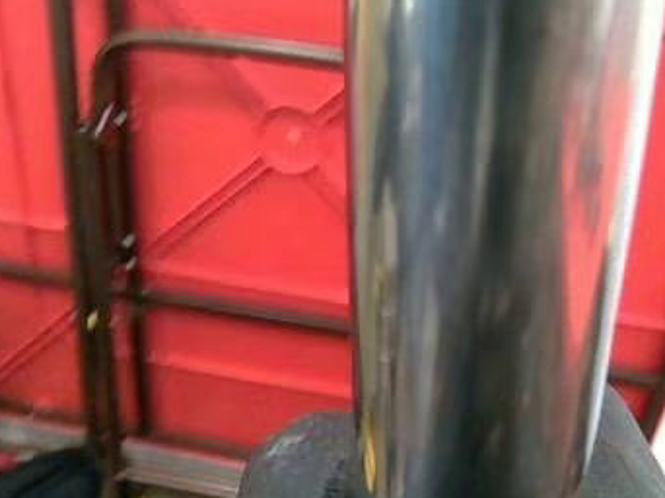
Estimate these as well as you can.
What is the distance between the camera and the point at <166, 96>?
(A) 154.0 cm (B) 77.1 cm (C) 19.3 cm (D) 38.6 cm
(B)
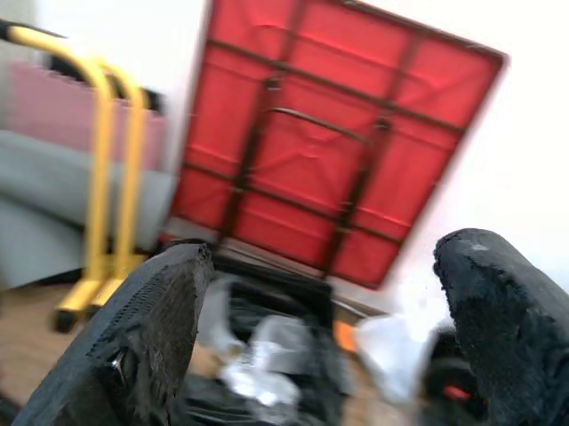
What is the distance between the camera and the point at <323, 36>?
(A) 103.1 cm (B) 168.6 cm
(A)
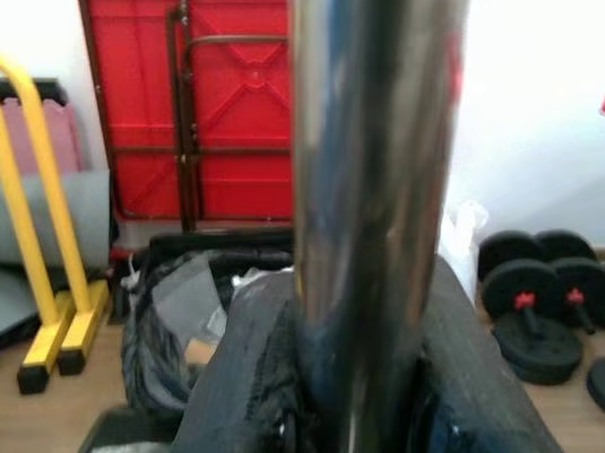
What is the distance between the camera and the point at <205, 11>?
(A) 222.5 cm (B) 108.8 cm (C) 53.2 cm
(B)
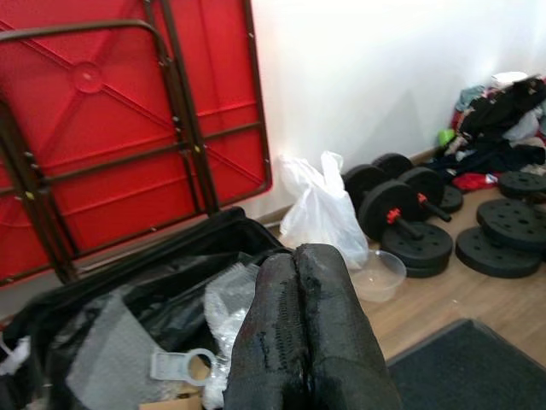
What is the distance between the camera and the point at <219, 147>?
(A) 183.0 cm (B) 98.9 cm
(B)
